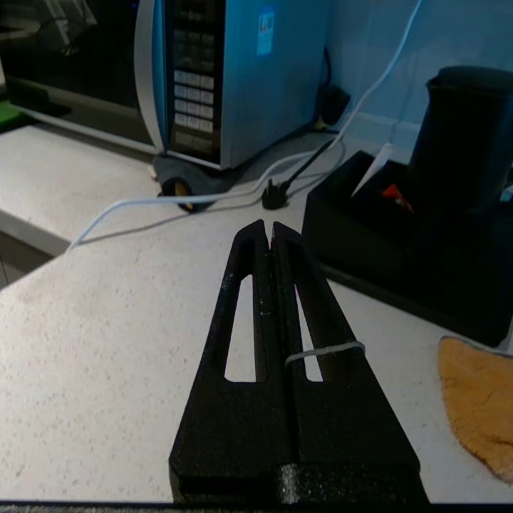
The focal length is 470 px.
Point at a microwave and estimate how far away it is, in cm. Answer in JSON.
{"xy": [182, 79], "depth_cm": 63.6}
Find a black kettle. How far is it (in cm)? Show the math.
Location: (464, 169)
Edges: (473, 212), (499, 70)
Span in pixels = √((499 - 473)² + (212 - 70)²) = 144 px
Real span ≈ 18.2 cm
Distance from the camera = focal length × real span / span in pixels = 470 × 18.2 / 144 = 59.4 cm
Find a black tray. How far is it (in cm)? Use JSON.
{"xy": [438, 262], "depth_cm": 54.2}
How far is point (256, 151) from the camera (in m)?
0.753
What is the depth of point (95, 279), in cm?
51.0
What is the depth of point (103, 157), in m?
0.788
